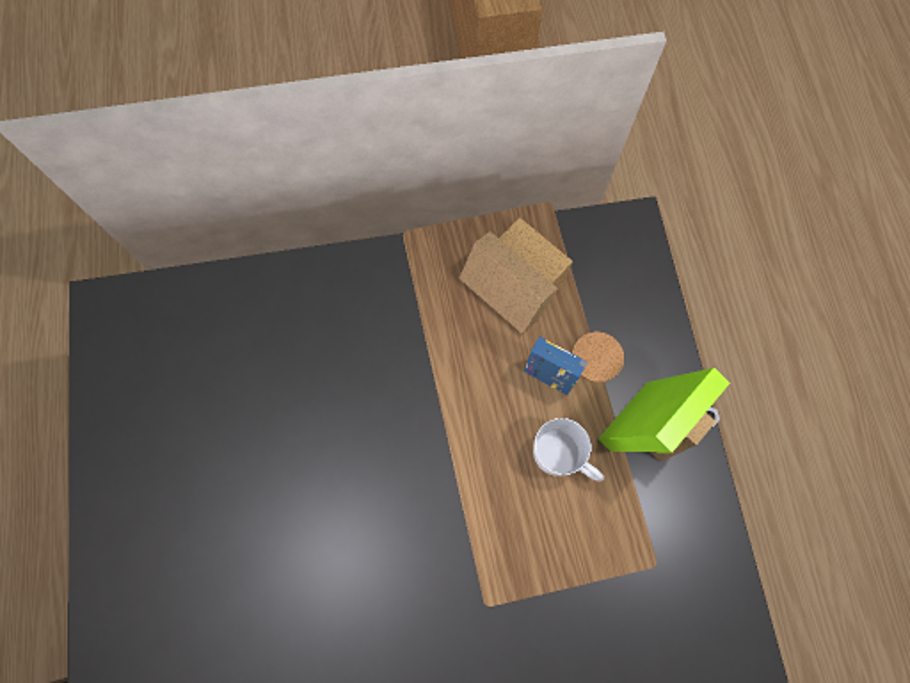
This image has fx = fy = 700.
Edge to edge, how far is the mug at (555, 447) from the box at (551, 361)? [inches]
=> 2.3 inches
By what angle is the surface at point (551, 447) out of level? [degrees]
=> 0°
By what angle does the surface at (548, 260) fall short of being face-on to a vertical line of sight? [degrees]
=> 0°
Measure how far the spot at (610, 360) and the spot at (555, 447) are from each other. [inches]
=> 7.4 inches
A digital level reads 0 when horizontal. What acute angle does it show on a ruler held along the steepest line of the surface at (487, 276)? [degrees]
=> 68°
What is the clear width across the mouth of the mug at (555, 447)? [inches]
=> 3.5 inches
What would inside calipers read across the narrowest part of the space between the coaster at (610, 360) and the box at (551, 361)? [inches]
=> 0.6 inches
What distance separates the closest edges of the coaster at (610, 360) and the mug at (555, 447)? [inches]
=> 4.0 inches
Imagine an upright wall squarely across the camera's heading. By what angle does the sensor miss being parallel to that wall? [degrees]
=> 73°
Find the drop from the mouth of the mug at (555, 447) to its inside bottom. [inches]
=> 2.9 inches
